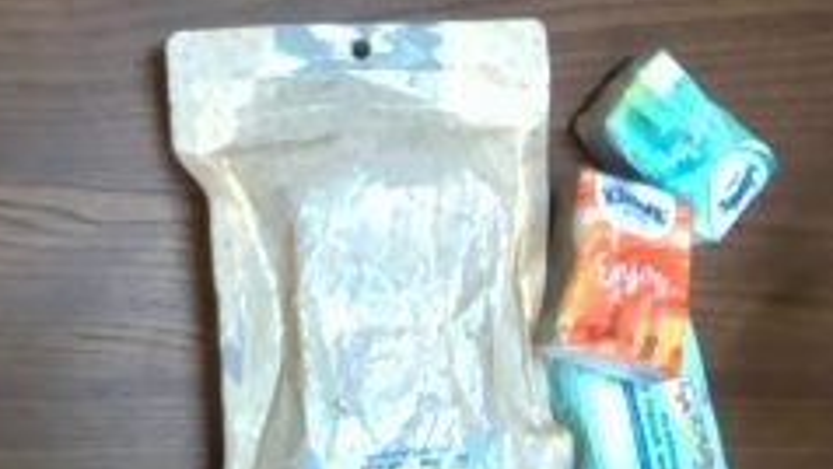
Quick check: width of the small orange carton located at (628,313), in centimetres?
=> 4.8 cm
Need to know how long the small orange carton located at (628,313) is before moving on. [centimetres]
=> 7.5 cm
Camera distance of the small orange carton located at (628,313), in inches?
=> 17.2 in
